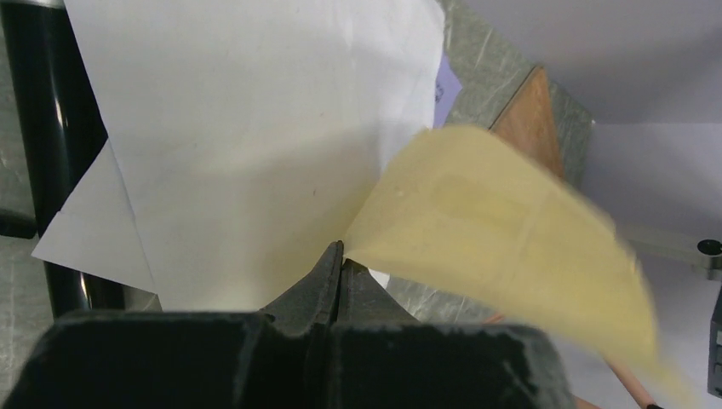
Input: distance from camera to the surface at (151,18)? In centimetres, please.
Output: I'd estimate 19.6 cm.
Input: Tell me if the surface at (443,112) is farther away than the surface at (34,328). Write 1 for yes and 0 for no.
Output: 1
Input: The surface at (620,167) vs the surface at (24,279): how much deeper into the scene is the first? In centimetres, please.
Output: Around 60.0 cm, I think.
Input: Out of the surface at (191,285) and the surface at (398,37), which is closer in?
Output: The surface at (191,285) is nearer.
